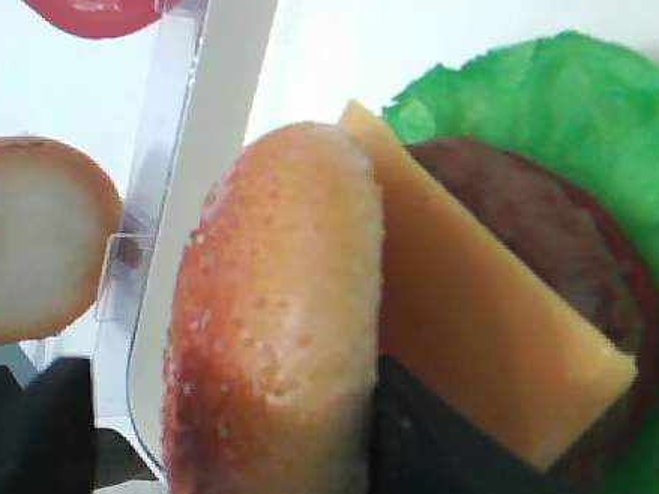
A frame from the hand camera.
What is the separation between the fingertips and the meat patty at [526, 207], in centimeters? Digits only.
6.6
